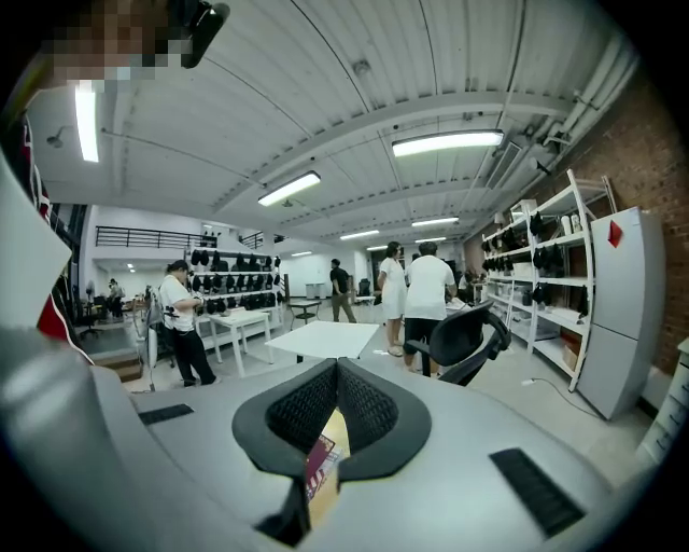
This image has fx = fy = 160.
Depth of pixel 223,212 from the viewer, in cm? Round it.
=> About 309 cm
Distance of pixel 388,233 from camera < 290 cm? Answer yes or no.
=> No
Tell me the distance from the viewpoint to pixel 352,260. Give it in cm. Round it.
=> About 513 cm
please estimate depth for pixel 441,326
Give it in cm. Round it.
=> About 41 cm
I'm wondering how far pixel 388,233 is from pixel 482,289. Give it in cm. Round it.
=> About 326 cm
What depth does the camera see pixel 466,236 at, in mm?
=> About 4566 mm
